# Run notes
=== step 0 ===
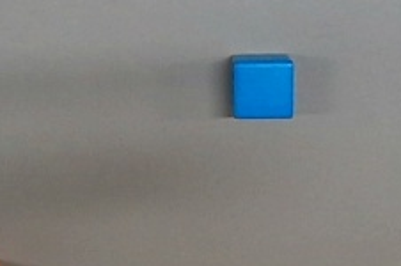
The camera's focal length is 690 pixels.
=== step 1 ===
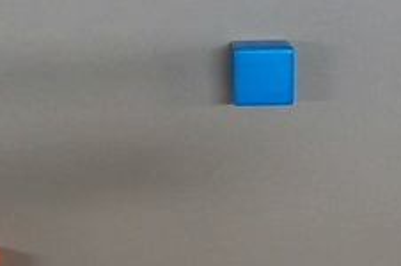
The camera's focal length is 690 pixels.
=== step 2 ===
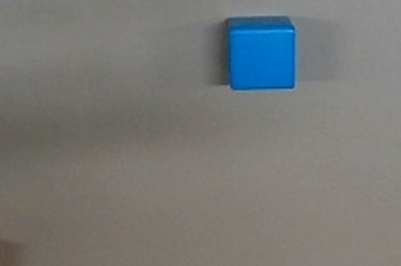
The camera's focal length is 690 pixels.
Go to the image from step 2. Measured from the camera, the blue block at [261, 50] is 52.1 cm away.
